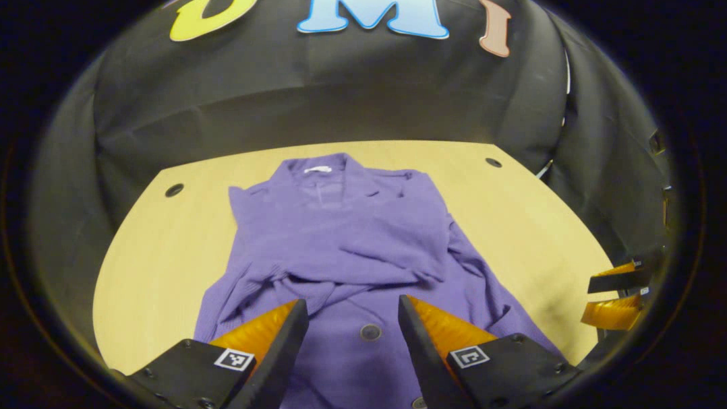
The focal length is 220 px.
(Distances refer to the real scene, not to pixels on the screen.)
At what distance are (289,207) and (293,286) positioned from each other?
6.80 inches

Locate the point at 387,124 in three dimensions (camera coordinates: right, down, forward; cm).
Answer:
(7.0, -25.8, 57.7)

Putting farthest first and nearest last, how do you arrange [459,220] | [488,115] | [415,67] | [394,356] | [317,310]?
[488,115] > [415,67] > [459,220] > [317,310] > [394,356]

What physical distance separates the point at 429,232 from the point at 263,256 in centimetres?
21.5

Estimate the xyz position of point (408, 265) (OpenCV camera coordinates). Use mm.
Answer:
(54, 81, 241)

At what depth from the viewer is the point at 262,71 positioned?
1.353 feet

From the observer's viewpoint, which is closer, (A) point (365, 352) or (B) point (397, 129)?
(A) point (365, 352)

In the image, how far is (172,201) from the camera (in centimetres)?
37.5

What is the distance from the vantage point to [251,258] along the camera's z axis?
0.777 feet

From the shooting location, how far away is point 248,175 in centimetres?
46.8

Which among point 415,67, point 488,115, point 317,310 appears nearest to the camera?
point 317,310

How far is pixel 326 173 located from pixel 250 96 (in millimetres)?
338

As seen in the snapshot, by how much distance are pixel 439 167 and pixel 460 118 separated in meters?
0.24

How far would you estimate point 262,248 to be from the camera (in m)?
0.25

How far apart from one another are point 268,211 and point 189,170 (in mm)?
427

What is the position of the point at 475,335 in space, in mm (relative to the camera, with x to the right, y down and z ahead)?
(60, 75, 81)

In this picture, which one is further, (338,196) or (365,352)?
(338,196)

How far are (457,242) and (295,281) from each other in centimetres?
22.9

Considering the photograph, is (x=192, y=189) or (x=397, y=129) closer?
(x=192, y=189)

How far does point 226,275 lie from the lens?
0.21 metres

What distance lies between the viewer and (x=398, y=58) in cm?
43.0

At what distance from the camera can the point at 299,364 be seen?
0.16 metres

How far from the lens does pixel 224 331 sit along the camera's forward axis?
160 millimetres
